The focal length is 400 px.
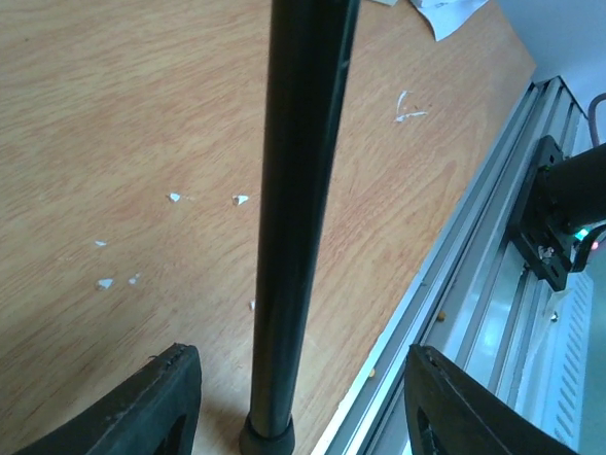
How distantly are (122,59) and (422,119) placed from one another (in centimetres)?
21.5

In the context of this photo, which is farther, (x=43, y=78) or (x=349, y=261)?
(x=349, y=261)

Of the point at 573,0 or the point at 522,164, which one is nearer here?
the point at 522,164

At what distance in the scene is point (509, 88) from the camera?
448 millimetres

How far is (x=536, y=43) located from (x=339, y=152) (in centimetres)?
51.5

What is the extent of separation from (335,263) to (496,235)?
17.3 cm

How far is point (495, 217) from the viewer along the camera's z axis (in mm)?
321

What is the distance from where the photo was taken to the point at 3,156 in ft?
0.423

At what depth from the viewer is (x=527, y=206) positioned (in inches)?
13.19

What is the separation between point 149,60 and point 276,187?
141mm

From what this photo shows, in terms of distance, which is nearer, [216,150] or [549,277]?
[216,150]

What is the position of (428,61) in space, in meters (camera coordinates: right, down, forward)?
(0.108, -0.143, 0.344)

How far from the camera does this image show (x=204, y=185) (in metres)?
0.170

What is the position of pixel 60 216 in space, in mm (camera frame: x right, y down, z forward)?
(-81, -4, 133)

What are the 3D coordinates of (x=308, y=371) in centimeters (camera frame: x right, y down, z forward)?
(0.2, 6.1, 17.0)

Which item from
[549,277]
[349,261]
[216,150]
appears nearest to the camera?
[216,150]

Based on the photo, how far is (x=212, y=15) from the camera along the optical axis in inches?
8.17

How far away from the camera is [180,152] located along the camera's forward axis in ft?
0.554

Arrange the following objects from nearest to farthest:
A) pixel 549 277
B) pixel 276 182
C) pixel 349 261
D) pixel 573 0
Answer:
pixel 276 182, pixel 349 261, pixel 549 277, pixel 573 0

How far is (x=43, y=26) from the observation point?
0.152m

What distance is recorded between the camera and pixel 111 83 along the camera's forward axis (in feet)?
0.527

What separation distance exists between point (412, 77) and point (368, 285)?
189mm
